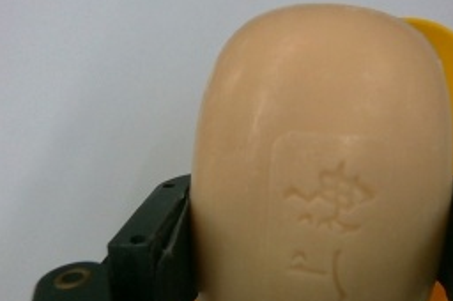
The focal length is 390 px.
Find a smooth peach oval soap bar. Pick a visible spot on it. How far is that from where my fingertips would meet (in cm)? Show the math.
Where the fingertips would meet: at (316, 197), depth: about 11.4 cm
Smooth peach oval soap bar: at (322, 165), depth: about 7.4 cm
Forward = object depth - fingertip depth = 7.4 - 11.4 = -4.0 cm
Right of the fingertips: about -0.2 cm
Down from the fingertips: about -0.9 cm
Straight-line distance = sqrt(forward^2 + right^2 + down^2) = sqrt((-4.0)^2 + (-0.2)^2 + (-0.9)^2) = 4.1 cm
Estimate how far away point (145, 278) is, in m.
0.069
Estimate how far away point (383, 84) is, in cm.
7.5
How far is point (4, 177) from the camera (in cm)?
18.6
